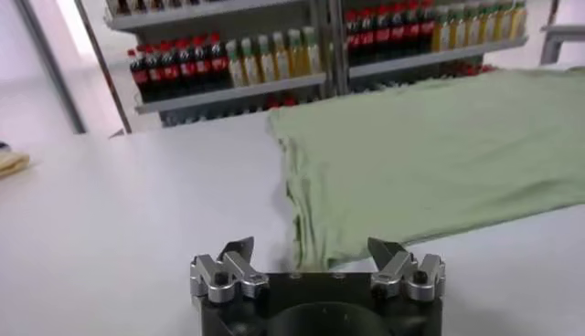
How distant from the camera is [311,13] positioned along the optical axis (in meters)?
1.539

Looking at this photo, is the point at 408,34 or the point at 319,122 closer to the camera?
the point at 319,122

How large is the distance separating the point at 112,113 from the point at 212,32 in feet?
3.303

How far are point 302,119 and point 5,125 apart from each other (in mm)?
2289

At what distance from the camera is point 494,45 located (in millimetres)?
1378

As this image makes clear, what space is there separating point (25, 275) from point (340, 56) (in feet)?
4.015

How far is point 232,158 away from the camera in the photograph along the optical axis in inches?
17.17

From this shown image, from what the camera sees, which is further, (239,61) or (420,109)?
(239,61)

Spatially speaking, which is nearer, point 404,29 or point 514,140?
point 514,140

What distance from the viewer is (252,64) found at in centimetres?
134.3

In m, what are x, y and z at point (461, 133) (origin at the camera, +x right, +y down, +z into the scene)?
(0.225, -0.052, 0.400)

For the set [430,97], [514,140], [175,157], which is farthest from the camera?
[430,97]

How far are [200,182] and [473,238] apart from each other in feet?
0.989

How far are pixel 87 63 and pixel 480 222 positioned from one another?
232.3cm

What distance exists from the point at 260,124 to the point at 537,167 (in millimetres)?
410

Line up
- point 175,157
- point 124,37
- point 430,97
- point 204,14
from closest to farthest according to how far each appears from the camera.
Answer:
point 175,157 → point 430,97 → point 204,14 → point 124,37

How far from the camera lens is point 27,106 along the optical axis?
1.876 m

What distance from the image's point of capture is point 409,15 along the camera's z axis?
1.337m

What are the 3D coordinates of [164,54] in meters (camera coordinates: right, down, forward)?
(-0.555, -0.515, 1.303)

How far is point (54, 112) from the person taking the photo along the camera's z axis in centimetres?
191.7

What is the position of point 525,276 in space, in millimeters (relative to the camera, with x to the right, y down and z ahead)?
(150, 67, 192)

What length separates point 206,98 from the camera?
4.437 ft

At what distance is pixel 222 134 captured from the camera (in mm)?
541
